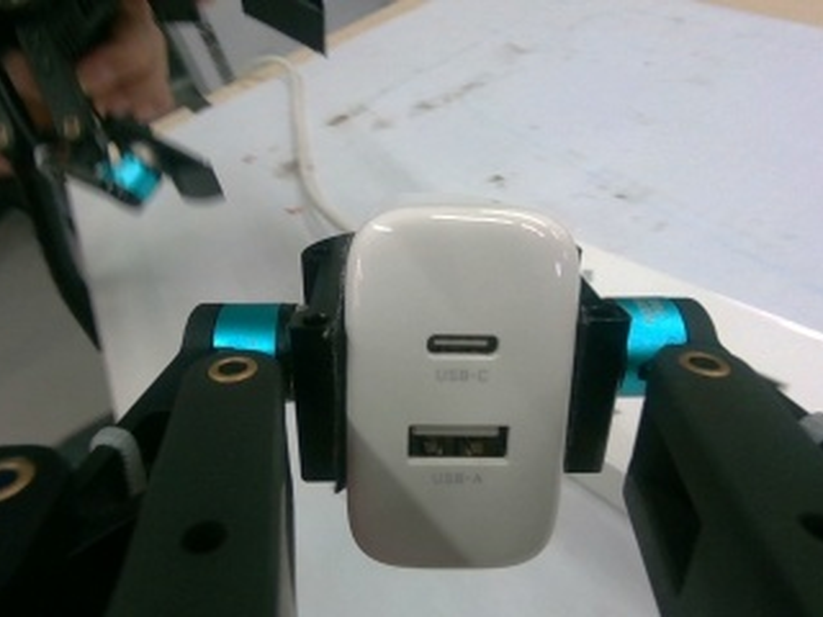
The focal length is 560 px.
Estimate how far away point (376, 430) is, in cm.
8.8
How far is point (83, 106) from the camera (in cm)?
19.4
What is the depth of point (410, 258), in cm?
8.3
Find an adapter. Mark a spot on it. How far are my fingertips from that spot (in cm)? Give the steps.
Where the fingertips would meet: pixel (434, 340), depth ~ 11.2 cm
Adapter: pixel (461, 273), depth ~ 8.3 cm
Forward = object depth - fingertip depth = 8.3 - 11.2 = -2.9 cm
Right of the fingertips ~ 0.2 cm
Down from the fingertips ~ -1.2 cm
Straight-line distance = sqrt(forward**2 + right**2 + down**2) = sqrt((-2.9)**2 + 0.2**2 + (-1.2)**2) = 3.1 cm
